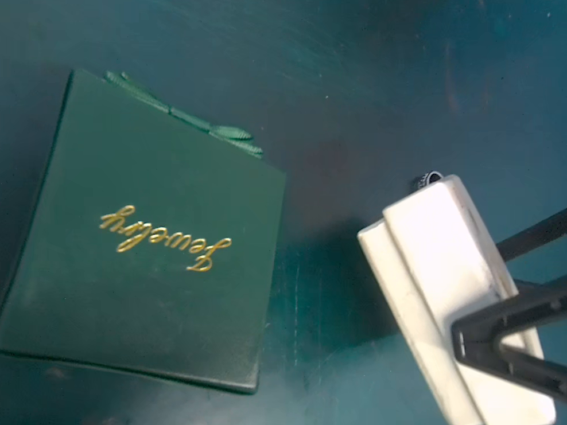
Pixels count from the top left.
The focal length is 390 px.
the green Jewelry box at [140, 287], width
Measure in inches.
3.2
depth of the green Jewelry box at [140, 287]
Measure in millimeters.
120
